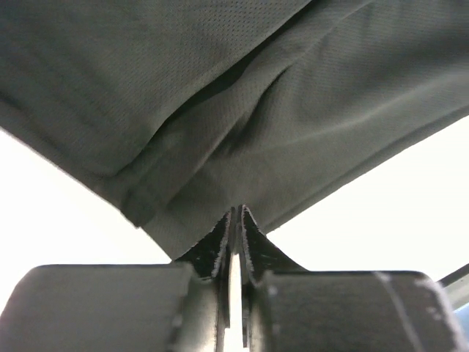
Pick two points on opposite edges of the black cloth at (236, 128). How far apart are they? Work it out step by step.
Physical size ≈ 23.9 cm
Edge pixels: (4, 128), (441, 128)
Size in pixels = 441 - 4 = 437 px
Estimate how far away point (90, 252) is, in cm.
16.0
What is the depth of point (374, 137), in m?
0.18
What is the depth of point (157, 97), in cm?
12.0
